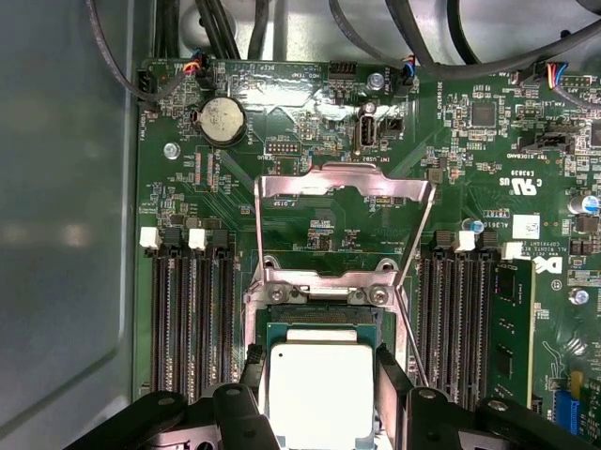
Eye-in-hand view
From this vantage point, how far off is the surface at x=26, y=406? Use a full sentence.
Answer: From the lens, the surface at x=26, y=406 is about 0.108 m away.
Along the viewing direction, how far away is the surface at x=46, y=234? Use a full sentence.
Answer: The surface at x=46, y=234 appears at a camera distance of 0.114 m.
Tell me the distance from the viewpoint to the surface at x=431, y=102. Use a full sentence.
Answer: The picture puts the surface at x=431, y=102 at a depth of 0.175 m.
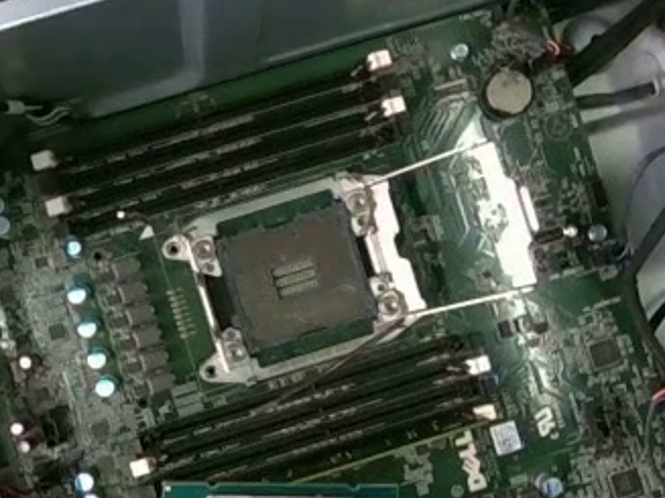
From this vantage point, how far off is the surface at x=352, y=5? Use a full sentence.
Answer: From the lens, the surface at x=352, y=5 is about 0.315 m away.
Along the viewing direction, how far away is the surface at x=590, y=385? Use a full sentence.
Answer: The surface at x=590, y=385 appears at a camera distance of 0.369 m.
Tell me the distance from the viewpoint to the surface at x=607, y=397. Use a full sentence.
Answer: The picture puts the surface at x=607, y=397 at a depth of 0.370 m.
